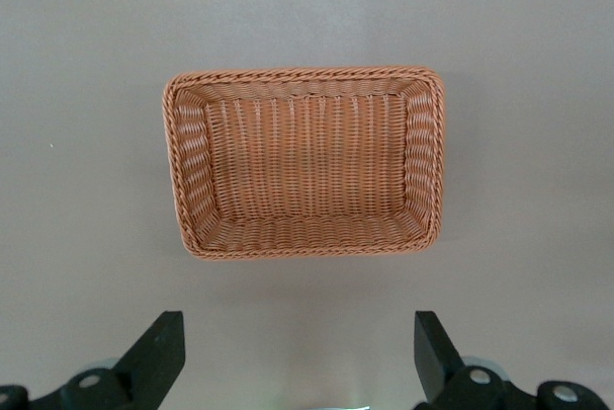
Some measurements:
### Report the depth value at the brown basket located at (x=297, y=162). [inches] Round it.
22 inches

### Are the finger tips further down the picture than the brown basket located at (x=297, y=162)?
yes

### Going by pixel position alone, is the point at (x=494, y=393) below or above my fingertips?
below

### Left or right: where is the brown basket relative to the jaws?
left

